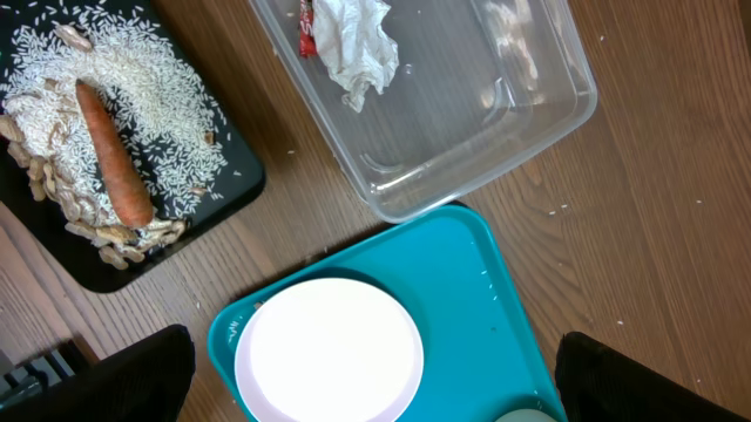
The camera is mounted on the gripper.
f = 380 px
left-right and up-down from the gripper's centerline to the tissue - 0.02 m left and 0.06 m up
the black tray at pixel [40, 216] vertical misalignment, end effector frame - 0.07 m down
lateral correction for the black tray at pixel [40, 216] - 0.28 m left
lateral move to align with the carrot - 0.21 m left
